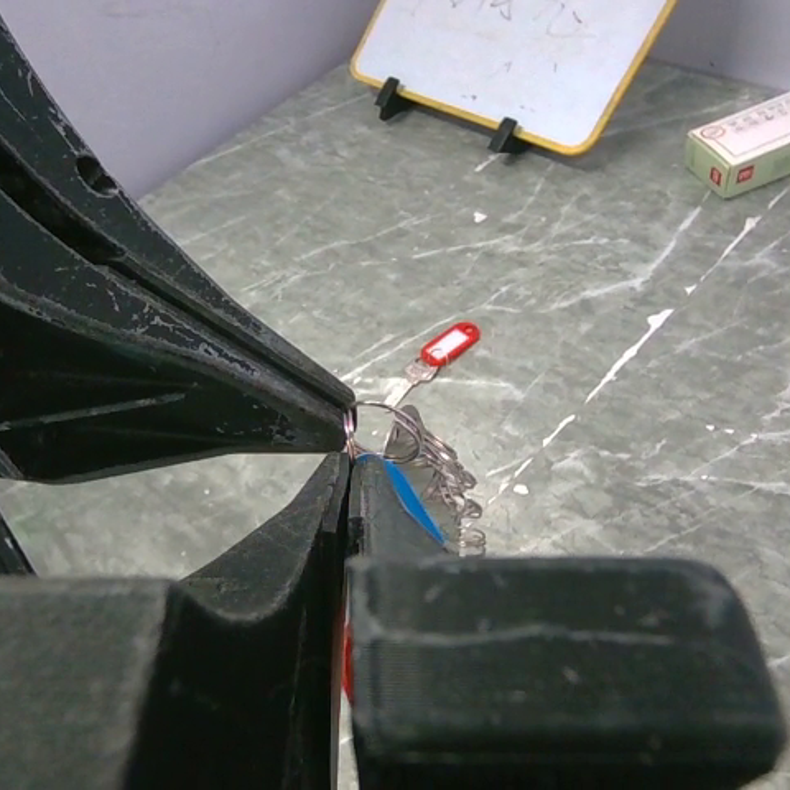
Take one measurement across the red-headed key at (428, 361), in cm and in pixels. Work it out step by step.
Actual size: about 8.3 cm
Edges: (388, 395), (473, 324)
Size in pixels = sqrt((473 - 388)^2 + (395 - 324)^2) = 111 px
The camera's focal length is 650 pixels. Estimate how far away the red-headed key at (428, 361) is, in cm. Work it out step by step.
Depth = focal length * actual size / size in pixels = 650 * 8.3 / 111 = 48.6 cm
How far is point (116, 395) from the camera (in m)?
0.145
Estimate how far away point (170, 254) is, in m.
0.141
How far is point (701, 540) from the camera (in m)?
0.354
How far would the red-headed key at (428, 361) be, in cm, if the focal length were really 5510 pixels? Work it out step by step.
Depth = focal length * actual size / size in pixels = 5510 * 8.3 / 111 = 412.0 cm
